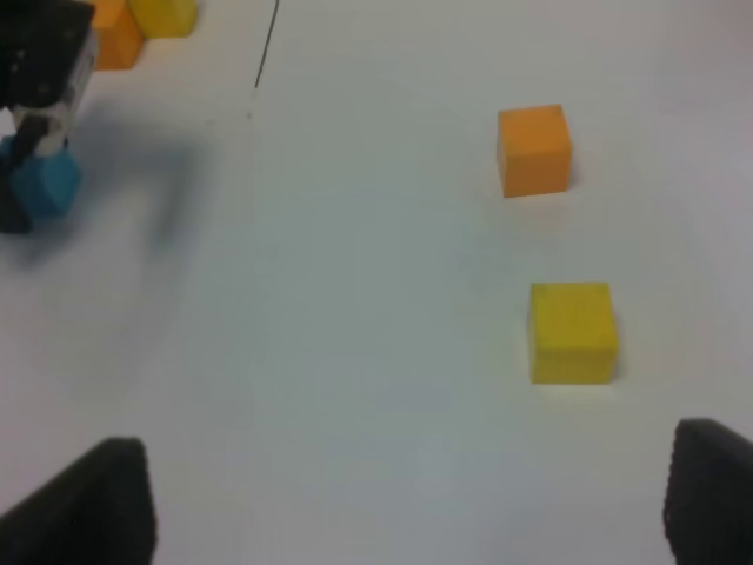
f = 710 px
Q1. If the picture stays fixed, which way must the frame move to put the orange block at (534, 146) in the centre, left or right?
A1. right

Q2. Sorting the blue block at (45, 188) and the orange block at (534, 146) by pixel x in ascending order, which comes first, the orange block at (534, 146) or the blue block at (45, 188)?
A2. the blue block

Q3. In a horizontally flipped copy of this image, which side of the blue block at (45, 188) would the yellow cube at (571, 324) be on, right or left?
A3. left

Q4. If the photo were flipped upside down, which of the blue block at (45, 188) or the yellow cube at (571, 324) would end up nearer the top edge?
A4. the yellow cube

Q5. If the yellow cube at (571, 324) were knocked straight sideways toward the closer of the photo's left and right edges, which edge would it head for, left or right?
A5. right

